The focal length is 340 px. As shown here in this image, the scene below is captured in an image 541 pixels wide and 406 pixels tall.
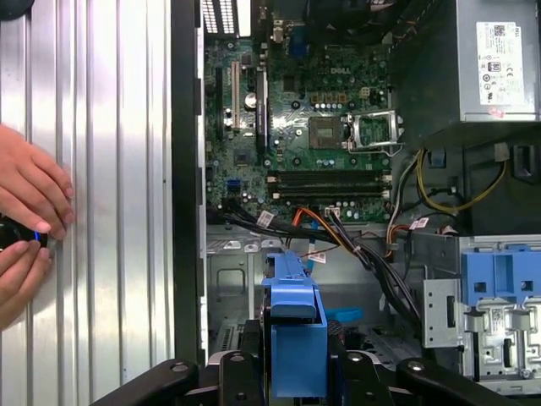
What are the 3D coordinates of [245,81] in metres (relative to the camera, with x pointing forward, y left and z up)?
(0.434, 0.030, 0.162)

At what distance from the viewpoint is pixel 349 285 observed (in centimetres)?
45.6

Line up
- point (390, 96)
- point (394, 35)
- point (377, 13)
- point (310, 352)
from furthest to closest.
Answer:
point (390, 96)
point (394, 35)
point (377, 13)
point (310, 352)

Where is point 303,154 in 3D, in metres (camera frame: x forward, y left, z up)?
(0.440, -0.045, 0.069)

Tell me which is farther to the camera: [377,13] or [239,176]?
[239,176]

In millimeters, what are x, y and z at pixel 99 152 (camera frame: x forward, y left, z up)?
(445, 226, 72)

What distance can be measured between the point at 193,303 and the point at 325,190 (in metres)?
0.228

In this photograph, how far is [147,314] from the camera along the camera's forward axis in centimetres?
44.3

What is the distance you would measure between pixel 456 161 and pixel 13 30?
2.047 ft

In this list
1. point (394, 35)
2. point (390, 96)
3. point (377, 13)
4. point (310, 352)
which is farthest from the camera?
point (390, 96)

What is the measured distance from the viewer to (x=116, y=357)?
1.443 ft

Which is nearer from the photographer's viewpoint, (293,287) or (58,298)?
(293,287)

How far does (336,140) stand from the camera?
17.33 inches

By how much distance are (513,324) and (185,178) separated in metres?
0.318

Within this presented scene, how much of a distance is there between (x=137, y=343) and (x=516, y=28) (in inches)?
21.74

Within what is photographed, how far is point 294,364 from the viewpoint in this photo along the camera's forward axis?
123mm

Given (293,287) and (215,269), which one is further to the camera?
(215,269)

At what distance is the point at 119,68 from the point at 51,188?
7.11 inches

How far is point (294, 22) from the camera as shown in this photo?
404 mm

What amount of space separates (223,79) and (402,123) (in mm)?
235

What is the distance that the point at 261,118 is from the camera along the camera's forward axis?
0.368 m

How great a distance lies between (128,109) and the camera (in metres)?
0.448

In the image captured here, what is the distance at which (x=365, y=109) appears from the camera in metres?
0.444
